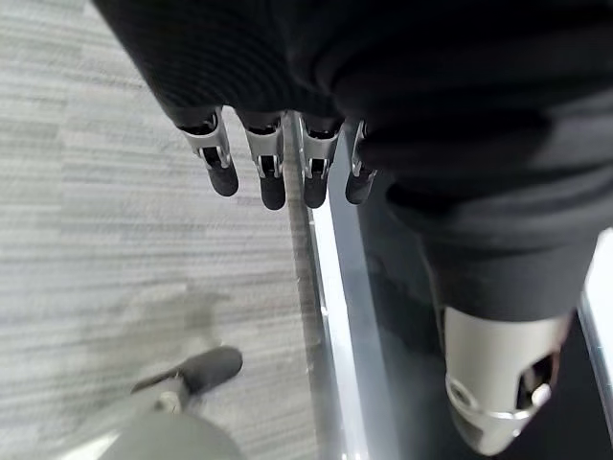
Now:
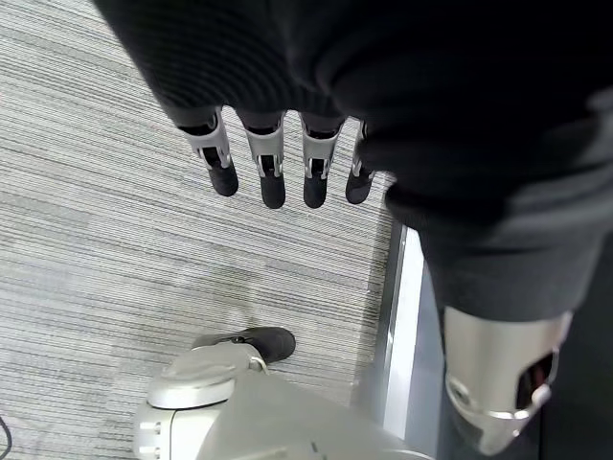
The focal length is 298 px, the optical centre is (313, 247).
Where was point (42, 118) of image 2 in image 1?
out of view
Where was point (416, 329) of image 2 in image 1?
[344, 302]
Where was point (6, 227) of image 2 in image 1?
out of view
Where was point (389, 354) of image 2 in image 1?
[327, 333]
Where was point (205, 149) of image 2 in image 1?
on the gripper
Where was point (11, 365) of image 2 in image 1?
out of view
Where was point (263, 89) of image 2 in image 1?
on the gripper
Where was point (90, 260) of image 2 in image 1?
out of view
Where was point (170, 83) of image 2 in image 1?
on the gripper
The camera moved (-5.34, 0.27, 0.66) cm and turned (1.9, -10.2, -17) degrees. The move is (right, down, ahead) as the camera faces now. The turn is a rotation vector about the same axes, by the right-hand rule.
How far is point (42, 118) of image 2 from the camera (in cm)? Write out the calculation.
Match in image 1: out of view, so can't triangulate
Depth by eye ≈ 49.0 cm
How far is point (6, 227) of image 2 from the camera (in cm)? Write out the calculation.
Match in image 1: out of view, so can't triangulate
Depth by eye ≈ 46.2 cm
